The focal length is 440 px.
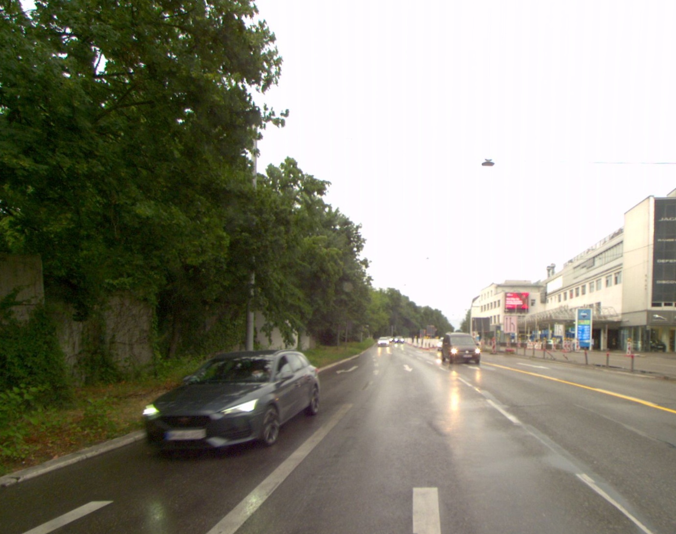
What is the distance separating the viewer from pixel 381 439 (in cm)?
692

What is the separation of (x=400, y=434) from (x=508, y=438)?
72.7 inches

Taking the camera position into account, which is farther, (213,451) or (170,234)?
(170,234)

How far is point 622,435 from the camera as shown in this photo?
20.1ft

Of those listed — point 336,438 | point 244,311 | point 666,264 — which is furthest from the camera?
point 666,264

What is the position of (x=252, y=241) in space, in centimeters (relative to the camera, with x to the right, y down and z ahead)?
(-276, -74, 1634)

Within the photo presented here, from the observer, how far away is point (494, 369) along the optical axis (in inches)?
782

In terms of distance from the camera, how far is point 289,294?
84.0 ft

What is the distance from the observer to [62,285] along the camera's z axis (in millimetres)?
13198

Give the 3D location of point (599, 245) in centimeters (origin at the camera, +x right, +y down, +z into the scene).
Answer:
(4349, -387, 6915)

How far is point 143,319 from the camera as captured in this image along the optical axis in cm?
1450

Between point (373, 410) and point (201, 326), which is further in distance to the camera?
point (201, 326)

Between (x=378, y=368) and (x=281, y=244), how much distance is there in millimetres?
9383

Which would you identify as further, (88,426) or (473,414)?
(473,414)

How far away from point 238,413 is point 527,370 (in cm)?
1621

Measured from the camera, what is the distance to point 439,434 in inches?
278

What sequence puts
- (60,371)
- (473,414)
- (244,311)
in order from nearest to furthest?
(473,414)
(60,371)
(244,311)

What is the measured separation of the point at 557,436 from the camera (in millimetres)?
6348

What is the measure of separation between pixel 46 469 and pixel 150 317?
827 centimetres

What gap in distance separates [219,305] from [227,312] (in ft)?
6.07

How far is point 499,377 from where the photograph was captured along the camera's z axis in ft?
53.1

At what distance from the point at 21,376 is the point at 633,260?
209 ft

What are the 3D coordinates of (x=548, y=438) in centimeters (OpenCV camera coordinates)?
(338, 272, 636)
